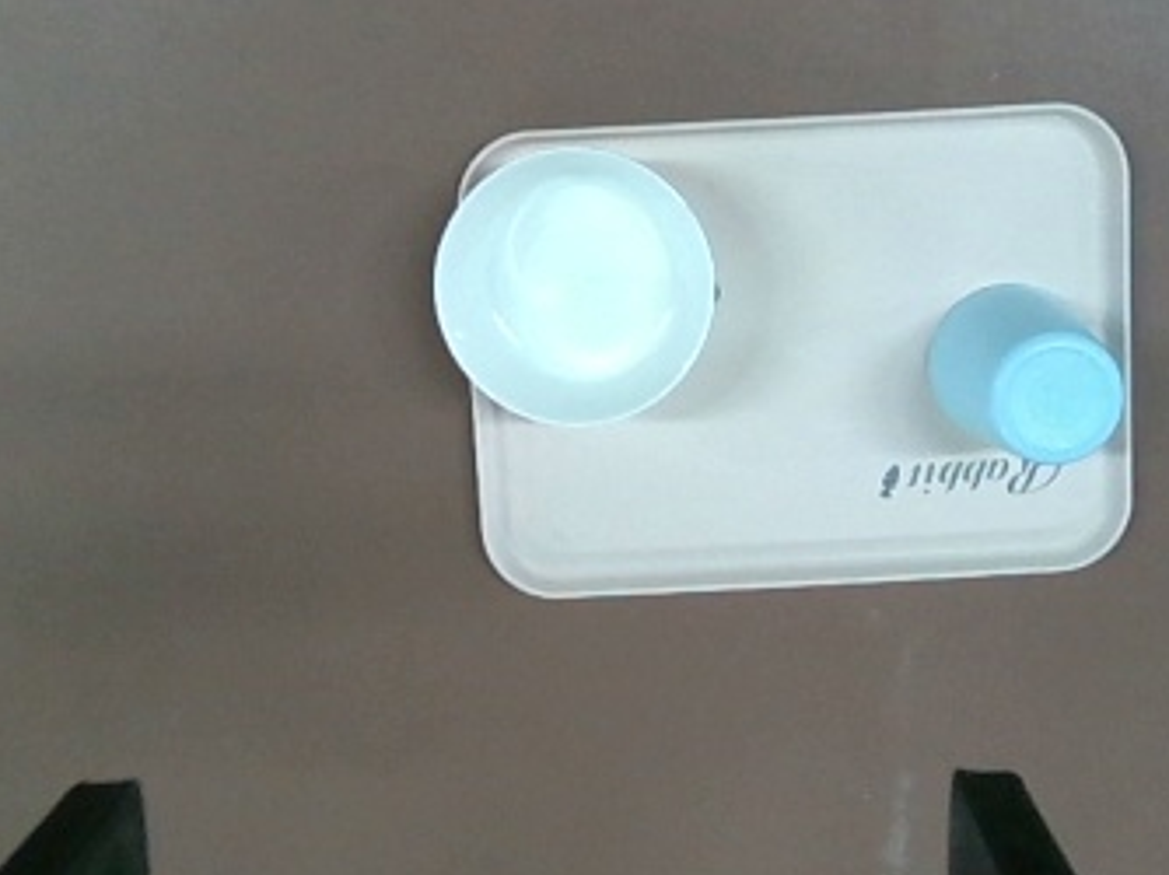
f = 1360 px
Q: To pick up the white bowl at [572, 264], how wide is it across?
(1) 5 inches
(2) 7 inches
(3) 10 inches
A: 1
Q: I'd like the distance from the camera to the white bowl at [572, 264].
(1) 24 inches
(2) 12 inches
A: 1
Q: Exceeds 1 inch in width: the light blue cup at [1023, 379]?
(1) Yes
(2) No
A: 1
